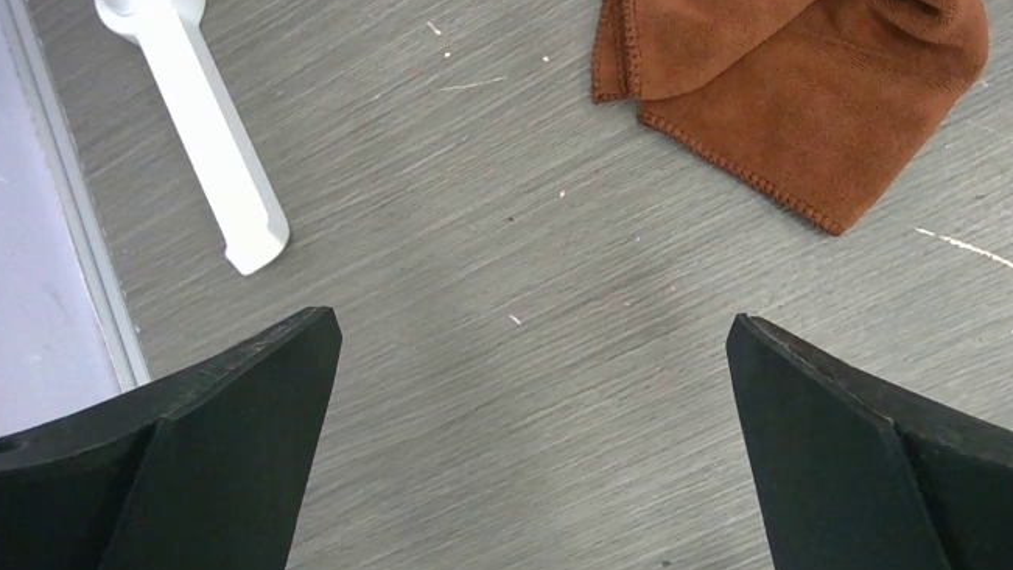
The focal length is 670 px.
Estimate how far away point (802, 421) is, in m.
0.108
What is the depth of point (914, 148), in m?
0.300
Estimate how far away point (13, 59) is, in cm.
48.7
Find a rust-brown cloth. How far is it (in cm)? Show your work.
Pixel: (794, 36)
Opposite edges: (595, 51), (987, 51)
Span in pixels = 987 − 595 = 392 px
Physical span ≈ 17.1 cm
Distance from the camera = focal length × physical span / span in pixels = 670 × 17.1 / 392 = 29.2 cm
